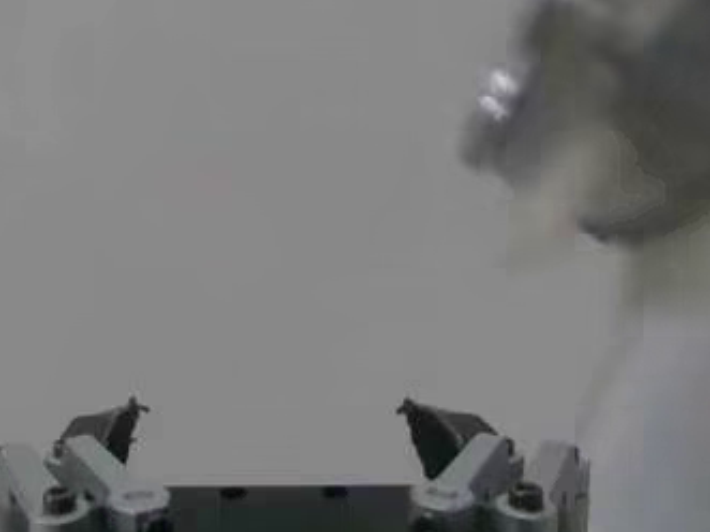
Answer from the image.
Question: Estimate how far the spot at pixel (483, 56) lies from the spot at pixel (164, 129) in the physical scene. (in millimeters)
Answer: 295

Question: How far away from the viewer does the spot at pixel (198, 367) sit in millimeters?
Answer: 615

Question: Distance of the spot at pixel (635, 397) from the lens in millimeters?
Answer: 542

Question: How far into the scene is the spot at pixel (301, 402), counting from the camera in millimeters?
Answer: 627

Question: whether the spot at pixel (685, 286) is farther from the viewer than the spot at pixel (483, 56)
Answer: No.

